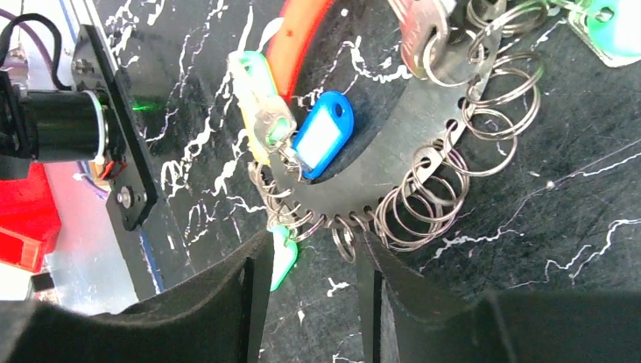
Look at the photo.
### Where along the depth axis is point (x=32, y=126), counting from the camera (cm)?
Approximately 30.5 cm

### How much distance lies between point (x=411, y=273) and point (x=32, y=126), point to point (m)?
Approximately 0.333 m

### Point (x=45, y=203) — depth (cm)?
Approximately 55.6 cm

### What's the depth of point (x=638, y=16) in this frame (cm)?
Approximately 9.3 cm

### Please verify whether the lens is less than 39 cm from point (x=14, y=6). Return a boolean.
False

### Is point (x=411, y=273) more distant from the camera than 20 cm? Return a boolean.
False

